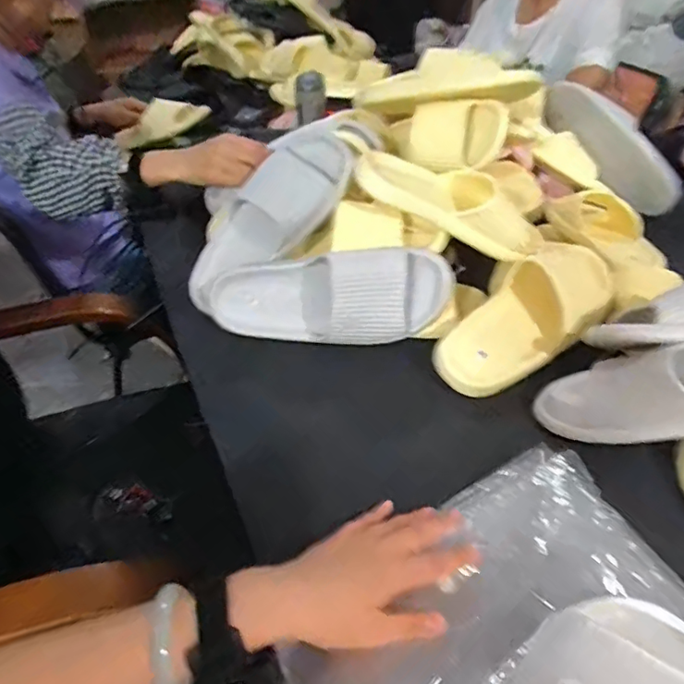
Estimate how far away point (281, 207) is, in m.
0.65
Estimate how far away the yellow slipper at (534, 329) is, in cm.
62.4
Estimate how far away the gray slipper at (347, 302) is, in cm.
63.6
